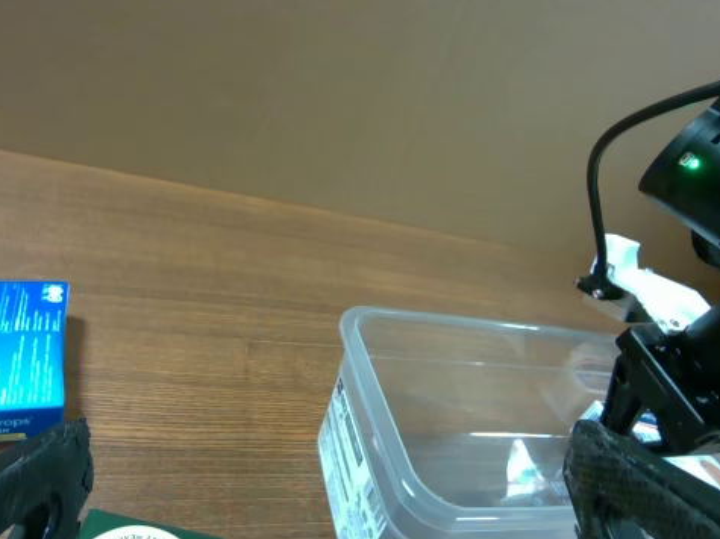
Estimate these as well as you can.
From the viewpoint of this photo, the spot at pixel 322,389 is 36.3 cm away.
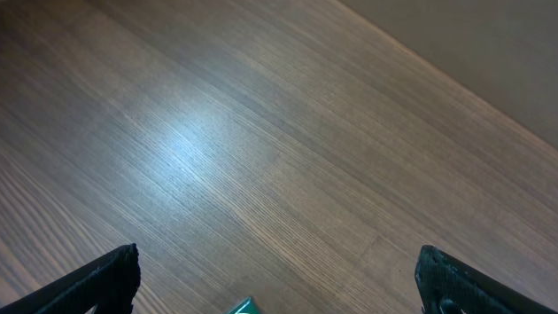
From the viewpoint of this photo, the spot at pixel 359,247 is 36.2 cm away.
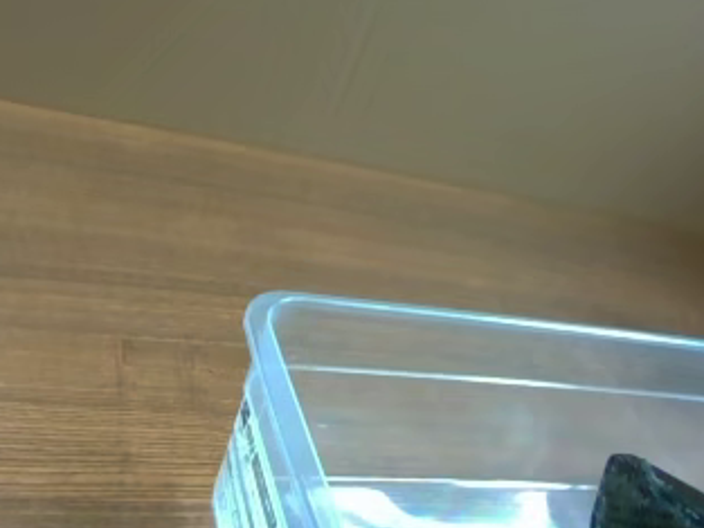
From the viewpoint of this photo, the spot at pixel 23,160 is 48.6 cm away.
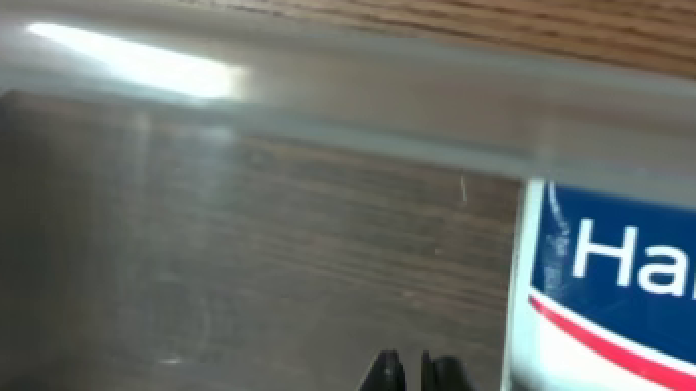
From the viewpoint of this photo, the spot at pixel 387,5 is 13.2 cm away.
